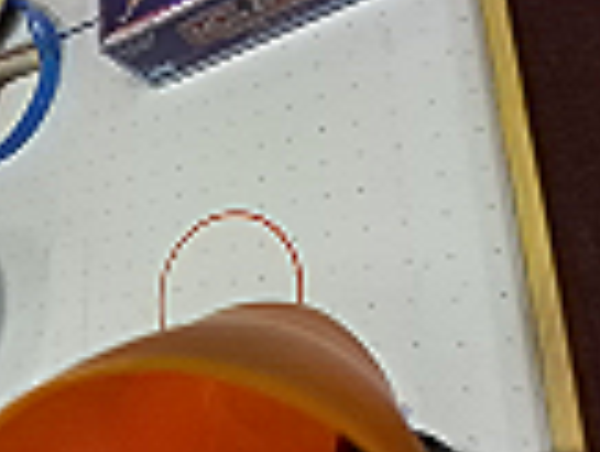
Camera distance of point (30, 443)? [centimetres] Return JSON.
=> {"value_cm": 10.8}
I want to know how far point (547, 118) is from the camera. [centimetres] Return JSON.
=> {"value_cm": 100.9}
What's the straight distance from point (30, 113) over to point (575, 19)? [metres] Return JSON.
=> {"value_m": 1.039}
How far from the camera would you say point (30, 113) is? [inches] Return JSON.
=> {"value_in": 19.4}
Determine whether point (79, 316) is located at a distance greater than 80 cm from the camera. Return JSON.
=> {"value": false}
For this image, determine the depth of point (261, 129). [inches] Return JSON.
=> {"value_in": 14.9}
